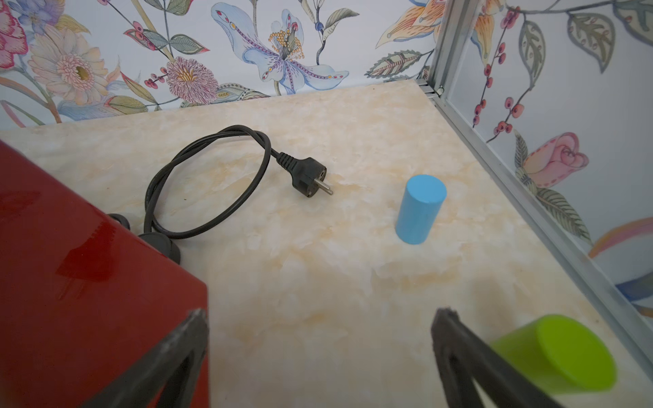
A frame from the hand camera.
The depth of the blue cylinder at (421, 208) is 0.179 m.
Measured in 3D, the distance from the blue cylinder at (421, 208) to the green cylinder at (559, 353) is 0.099 m.
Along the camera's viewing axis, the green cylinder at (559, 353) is 0.108 m out.
